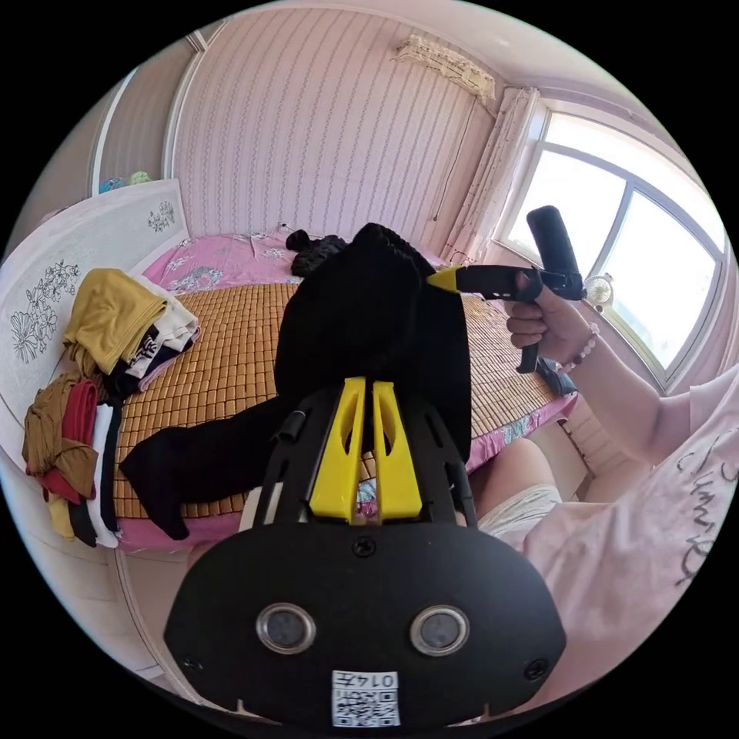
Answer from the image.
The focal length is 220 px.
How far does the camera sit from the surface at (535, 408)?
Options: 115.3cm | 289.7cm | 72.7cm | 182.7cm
72.7cm
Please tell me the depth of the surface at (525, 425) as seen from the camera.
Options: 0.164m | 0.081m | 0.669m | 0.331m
0.669m
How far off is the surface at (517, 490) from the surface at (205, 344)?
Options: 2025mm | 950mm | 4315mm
950mm
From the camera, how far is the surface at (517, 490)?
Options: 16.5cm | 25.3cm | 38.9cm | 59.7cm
38.9cm
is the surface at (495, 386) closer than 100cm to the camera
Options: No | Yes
Yes
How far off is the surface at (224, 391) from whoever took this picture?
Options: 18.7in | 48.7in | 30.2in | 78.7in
18.7in
